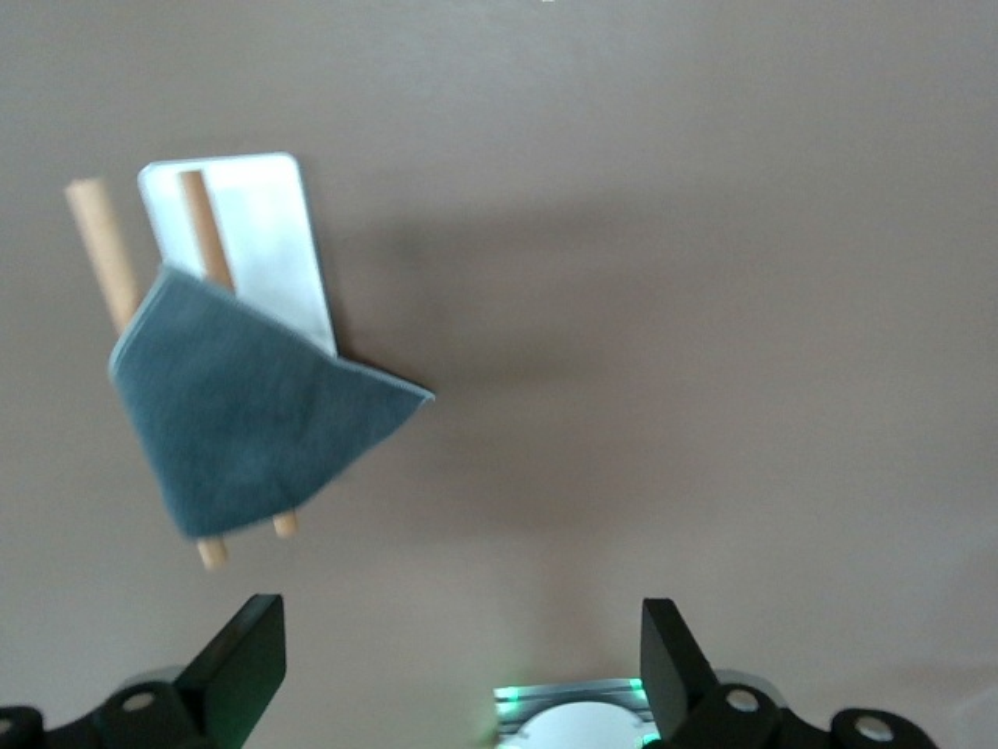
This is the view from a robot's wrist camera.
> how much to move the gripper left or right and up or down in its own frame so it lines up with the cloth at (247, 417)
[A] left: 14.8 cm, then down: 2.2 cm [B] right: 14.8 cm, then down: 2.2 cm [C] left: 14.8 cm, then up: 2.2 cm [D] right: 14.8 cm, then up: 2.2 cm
[C]
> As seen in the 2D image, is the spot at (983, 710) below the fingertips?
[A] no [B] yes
[B]
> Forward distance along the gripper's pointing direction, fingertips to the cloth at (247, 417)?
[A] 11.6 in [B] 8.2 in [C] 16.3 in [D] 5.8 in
[B]
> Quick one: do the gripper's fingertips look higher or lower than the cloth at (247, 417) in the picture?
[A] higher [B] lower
[B]
